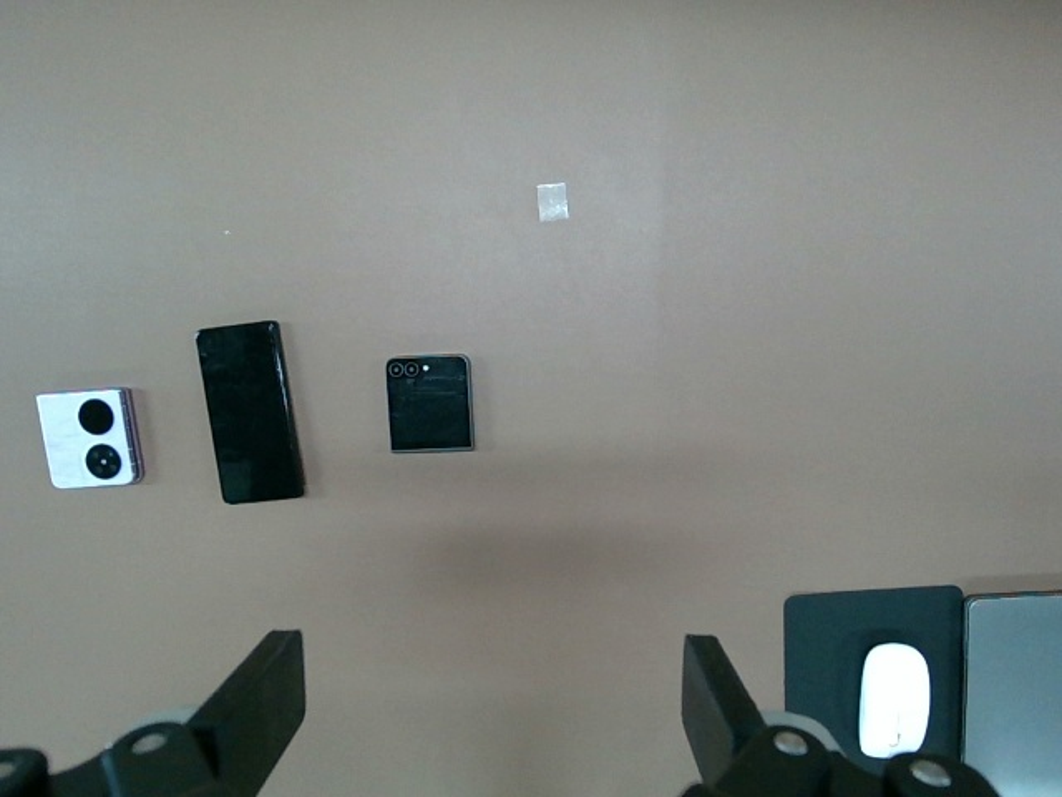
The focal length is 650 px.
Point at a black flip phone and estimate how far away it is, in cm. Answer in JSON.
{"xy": [241, 357], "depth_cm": 55.6}
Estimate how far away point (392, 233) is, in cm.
54.5
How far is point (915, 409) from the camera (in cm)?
55.7
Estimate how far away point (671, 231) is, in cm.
54.1
